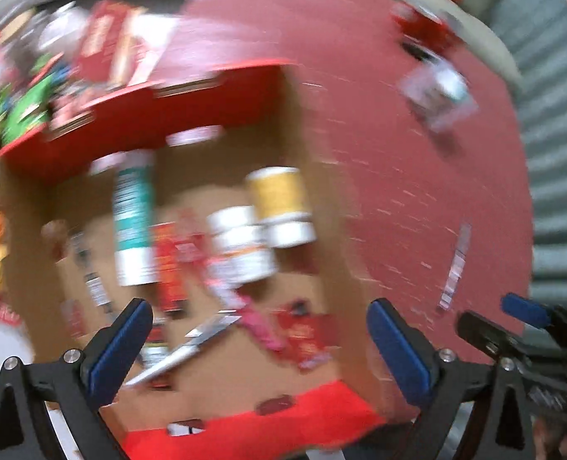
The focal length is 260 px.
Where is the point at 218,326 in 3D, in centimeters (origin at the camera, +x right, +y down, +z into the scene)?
(-5.5, 8.4, 20.5)

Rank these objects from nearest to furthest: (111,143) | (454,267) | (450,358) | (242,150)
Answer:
(450,358), (111,143), (242,150), (454,267)

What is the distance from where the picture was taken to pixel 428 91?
26.8cm

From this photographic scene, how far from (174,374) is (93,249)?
142mm

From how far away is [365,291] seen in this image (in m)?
0.166

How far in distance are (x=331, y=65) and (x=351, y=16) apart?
0.510 feet

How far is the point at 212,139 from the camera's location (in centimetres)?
23.2

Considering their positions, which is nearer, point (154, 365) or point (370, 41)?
point (154, 365)

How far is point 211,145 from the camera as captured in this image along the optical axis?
0.760ft

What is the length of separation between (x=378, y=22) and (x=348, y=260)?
43.7cm

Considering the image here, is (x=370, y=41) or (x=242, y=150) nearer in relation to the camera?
(x=242, y=150)

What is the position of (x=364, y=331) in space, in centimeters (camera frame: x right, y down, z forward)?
(6.3, 7.6, 17.7)

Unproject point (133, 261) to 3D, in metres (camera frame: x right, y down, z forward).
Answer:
(-0.118, 0.026, 0.177)

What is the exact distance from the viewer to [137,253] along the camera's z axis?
17.9 centimetres

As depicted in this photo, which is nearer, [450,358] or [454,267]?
[450,358]

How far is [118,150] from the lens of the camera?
0.190m

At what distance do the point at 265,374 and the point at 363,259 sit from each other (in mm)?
153

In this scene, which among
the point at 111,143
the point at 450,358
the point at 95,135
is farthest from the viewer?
the point at 111,143

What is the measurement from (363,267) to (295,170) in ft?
0.407

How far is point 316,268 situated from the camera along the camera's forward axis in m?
0.239

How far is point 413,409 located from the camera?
10.53 inches

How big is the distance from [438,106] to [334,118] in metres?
0.157

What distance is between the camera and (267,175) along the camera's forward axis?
0.207 m
